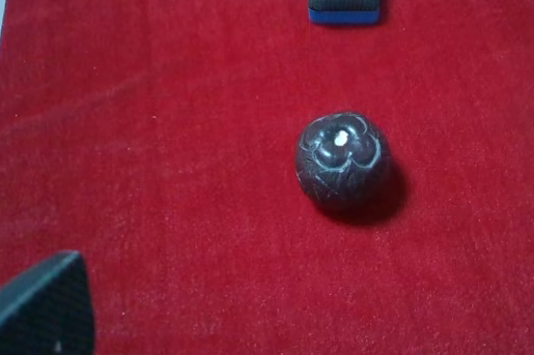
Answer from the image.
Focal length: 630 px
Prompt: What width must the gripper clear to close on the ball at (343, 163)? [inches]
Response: 2.2

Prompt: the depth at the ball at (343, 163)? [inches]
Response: 14.2

